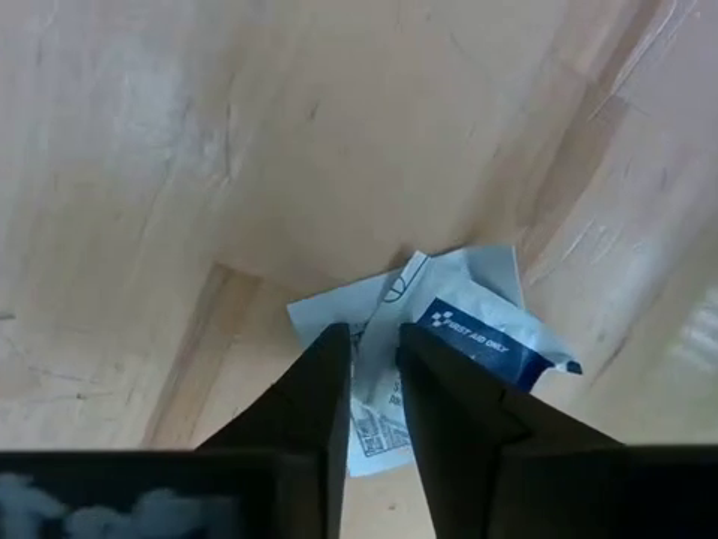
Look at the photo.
Query: Find the distance between the spot at <20, 226> and the camera.
Result: 86 millimeters.
Query: Give me the direct distance from the spot at <323, 264> to the spot at <20, 226>.
Result: 57 millimeters.
Query: I need to know: is the spot at <38, 321> nearer the camera than the spot at <382, 460> is?
Result: Yes.
Query: Depth to the spot at <238, 228>, please.
Result: 94 millimeters.
Query: Please tell me the depth of the spot at <323, 264> as seen from the camera.
Result: 100 millimeters.
